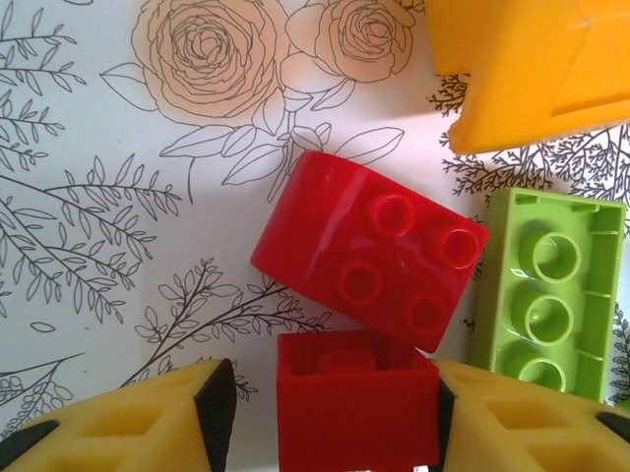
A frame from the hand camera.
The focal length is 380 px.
the red brick at (356, 398) z-depth: 0.072 metres.
point (346, 36) z-depth: 0.103 metres.
point (297, 444) z-depth: 0.072 metres.
point (531, 76) z-depth: 0.066 metres.
point (289, 236) z-depth: 0.089 metres.
point (189, 182) z-depth: 0.100 metres.
nearest pick (point (301, 71), point (412, 435)): Point (412, 435).
